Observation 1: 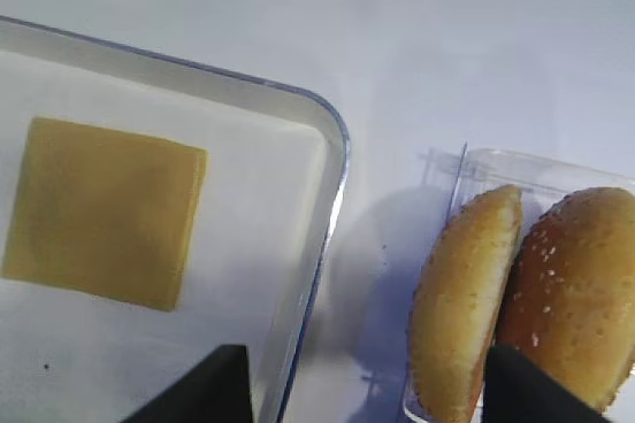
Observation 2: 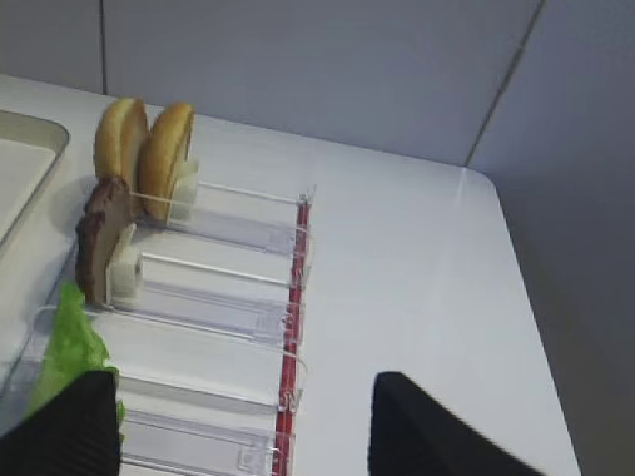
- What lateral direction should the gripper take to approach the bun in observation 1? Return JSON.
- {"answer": "right"}
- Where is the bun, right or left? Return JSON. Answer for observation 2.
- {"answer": "left"}
